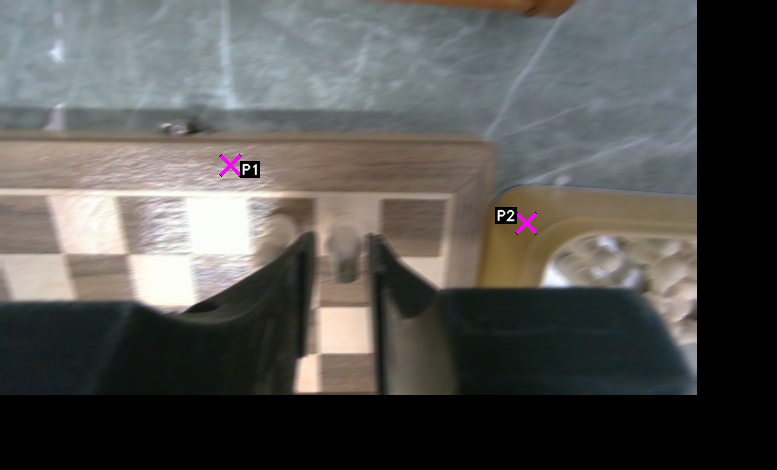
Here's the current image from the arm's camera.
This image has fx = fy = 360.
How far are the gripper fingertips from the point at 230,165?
Around 6.0 cm to the point at 230,165.

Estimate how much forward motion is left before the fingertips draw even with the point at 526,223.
About 1.4 cm along the axis.

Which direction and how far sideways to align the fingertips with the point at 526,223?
I'd say 8.4 cm right.

